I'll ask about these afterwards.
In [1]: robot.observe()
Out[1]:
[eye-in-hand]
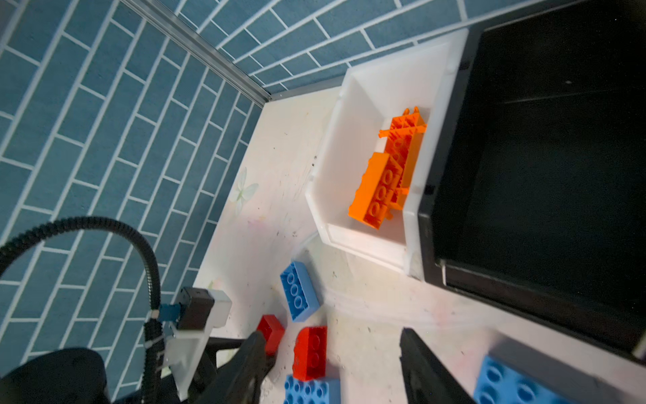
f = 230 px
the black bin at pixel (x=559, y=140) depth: 17.7 cm
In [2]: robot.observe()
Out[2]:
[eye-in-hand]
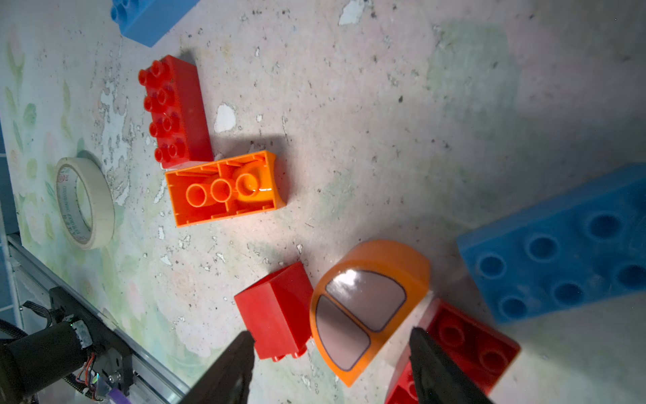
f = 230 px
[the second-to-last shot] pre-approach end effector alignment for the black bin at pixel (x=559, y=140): right by 18.0 cm; up by 5.4 cm
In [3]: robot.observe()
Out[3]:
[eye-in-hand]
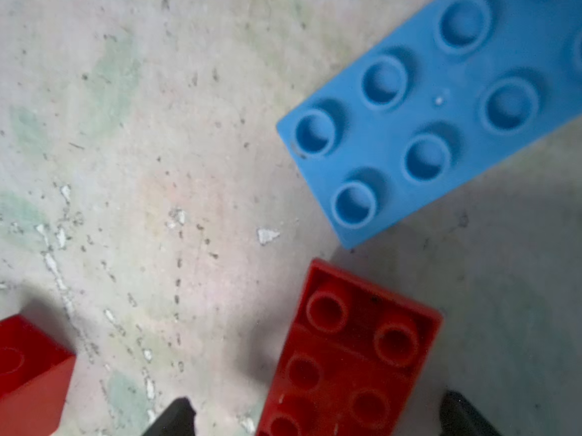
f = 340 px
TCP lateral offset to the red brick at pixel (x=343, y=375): right by 0.8 cm
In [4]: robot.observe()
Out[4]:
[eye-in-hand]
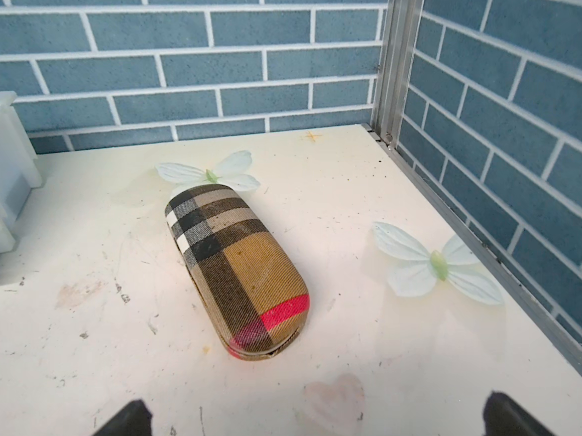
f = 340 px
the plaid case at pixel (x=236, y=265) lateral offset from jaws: left by 5.0 cm
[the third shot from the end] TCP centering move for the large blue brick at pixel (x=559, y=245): right by 7.6 cm; up by 4.5 cm
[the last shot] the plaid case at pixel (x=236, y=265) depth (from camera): 22.9 cm
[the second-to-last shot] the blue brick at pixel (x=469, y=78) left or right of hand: right
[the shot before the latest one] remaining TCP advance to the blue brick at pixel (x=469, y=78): 0.5 cm
